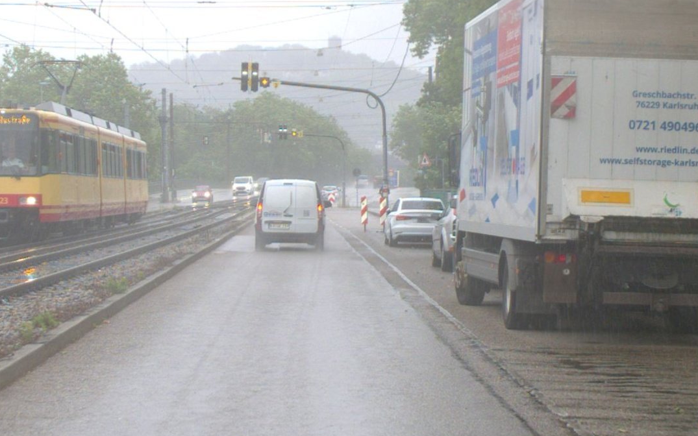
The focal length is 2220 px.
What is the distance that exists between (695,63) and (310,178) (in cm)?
3323

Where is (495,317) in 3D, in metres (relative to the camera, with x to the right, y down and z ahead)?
(1.81, 1.22, 27.54)

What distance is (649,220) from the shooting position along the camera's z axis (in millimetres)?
22186

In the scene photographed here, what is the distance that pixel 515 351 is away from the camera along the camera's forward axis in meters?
22.4

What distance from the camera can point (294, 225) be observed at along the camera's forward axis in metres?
55.0

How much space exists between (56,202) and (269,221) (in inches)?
240

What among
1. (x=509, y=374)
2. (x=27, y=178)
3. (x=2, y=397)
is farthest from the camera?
(x=27, y=178)

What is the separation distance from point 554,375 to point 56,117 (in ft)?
130

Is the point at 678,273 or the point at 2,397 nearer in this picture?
the point at 2,397

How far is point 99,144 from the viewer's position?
6379cm

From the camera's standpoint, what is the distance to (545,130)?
23.1 m

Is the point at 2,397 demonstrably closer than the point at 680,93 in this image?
Yes

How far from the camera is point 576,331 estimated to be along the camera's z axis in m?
25.3

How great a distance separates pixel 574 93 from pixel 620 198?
1133 mm

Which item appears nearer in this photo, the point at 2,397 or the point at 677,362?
the point at 2,397

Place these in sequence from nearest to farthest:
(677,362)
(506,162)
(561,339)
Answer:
(677,362)
(561,339)
(506,162)

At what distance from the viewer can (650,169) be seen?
2233 cm

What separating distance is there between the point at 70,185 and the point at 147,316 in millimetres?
32528

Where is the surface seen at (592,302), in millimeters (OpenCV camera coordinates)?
(2455, 839, 22535)

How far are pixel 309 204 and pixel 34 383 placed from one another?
38000 mm

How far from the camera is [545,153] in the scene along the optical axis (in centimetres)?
2309

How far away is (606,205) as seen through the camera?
2224cm

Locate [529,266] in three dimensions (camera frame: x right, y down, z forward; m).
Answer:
(1.99, 0.53, 24.65)
